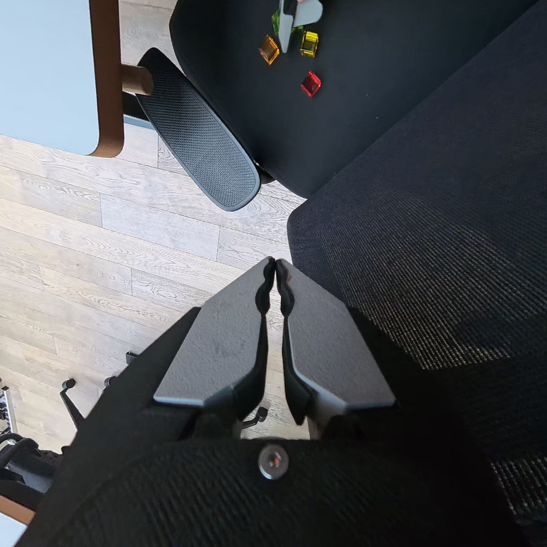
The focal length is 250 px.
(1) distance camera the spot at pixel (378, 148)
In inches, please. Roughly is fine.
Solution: 12 inches
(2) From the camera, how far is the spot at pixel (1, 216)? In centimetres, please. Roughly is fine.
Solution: 140 centimetres
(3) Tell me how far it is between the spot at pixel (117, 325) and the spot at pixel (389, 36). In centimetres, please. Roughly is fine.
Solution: 166 centimetres
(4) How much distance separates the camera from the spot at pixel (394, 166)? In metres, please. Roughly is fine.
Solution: 0.24 metres
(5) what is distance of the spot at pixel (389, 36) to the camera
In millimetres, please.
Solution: 428 millimetres
